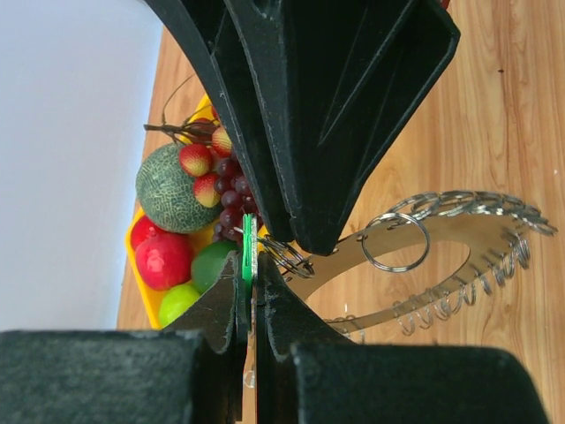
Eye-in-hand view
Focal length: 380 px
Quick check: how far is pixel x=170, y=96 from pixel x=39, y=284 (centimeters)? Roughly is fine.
42
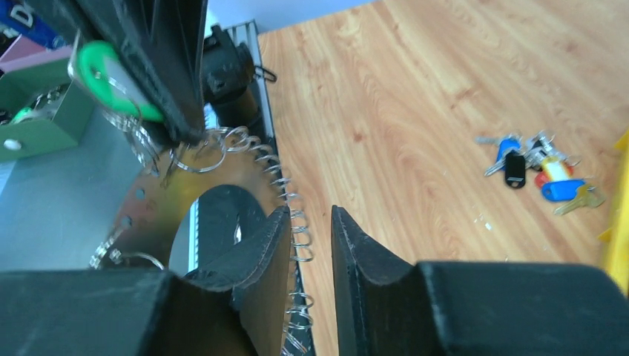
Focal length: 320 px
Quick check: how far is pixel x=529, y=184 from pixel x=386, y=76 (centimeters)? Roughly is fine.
26
